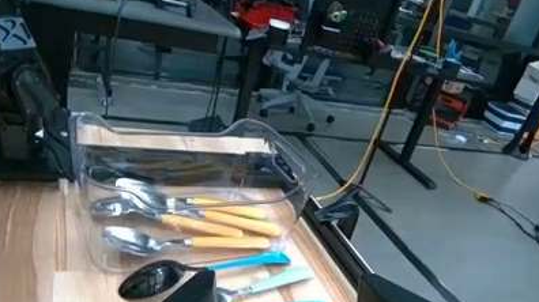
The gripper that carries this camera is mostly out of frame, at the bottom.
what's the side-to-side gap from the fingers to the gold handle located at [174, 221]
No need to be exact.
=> 11cm left
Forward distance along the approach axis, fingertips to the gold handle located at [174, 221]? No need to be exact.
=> 38cm
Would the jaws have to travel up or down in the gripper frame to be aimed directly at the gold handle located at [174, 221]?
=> Down
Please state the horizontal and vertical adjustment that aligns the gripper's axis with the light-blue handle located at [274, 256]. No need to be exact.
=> 1cm right / 17cm down
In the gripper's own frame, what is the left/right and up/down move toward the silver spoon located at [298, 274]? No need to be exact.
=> 4cm right / 19cm down
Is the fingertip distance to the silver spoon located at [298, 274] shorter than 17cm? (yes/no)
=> No
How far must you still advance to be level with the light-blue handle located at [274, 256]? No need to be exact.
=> 36cm
